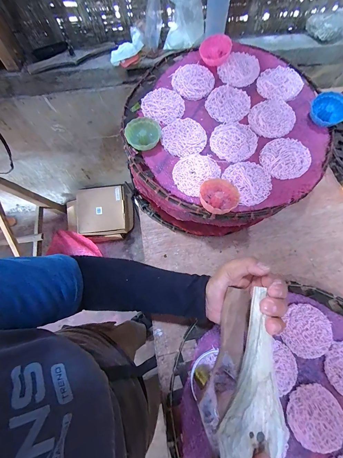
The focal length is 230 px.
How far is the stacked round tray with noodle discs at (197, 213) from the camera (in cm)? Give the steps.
Opposite edges: (120, 134), (332, 134)
Physical size ≈ 42.6 cm
Size in pixels = 332 - 120 = 212 px
Distance = focal length * physical size / size in pixels = 230 * 42.6 / 212 = 46.2 cm
